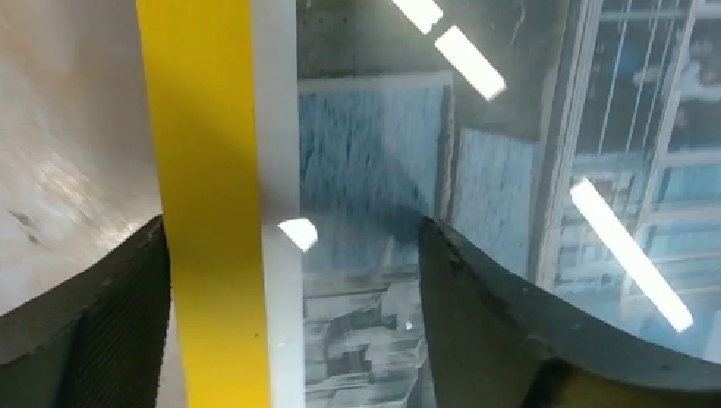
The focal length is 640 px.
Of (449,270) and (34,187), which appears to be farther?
(34,187)

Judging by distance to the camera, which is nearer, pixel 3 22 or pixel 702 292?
pixel 3 22

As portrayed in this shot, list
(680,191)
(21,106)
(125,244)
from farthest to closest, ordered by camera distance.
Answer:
(680,191) → (21,106) → (125,244)

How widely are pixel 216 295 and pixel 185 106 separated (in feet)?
0.144

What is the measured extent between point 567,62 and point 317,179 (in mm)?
64

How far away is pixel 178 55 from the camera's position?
113 mm

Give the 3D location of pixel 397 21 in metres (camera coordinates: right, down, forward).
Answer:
(0.008, -0.040, 0.136)

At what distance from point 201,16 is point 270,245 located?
0.210 feet

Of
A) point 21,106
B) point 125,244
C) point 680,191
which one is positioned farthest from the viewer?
point 680,191

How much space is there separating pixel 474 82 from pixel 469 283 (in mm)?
54

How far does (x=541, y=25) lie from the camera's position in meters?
0.143

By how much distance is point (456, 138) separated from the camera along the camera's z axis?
152mm

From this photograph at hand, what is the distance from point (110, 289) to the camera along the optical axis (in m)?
0.099

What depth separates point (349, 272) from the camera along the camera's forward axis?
166mm

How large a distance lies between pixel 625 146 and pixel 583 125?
13mm

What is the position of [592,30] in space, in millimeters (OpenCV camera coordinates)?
(52, -40, 146)

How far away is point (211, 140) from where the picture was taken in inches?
4.81

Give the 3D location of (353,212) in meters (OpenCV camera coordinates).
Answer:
(-0.002, 0.002, 0.157)

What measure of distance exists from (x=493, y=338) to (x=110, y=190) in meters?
0.107

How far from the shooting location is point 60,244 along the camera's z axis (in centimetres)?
16.2

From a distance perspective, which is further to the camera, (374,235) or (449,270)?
(374,235)

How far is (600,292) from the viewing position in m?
0.184

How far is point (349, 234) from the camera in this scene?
16.0 centimetres
